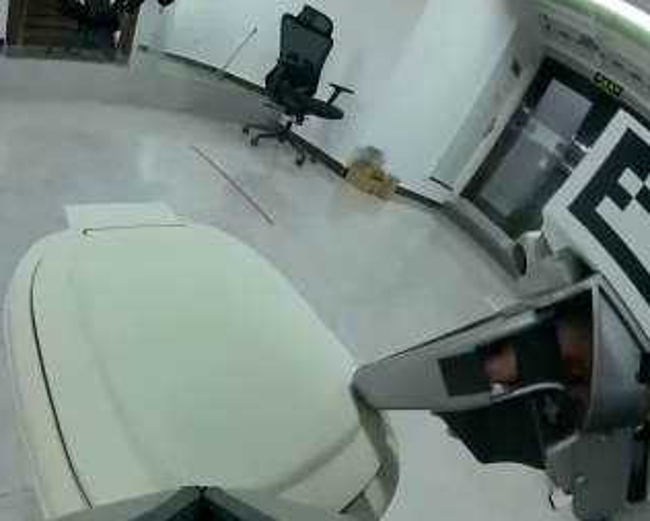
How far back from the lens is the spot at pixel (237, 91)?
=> 9.0 feet from the camera.
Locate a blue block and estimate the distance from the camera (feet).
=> This image doesn't seem to have a blue block in it.
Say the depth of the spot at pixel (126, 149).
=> Approximately 4.4 feet.
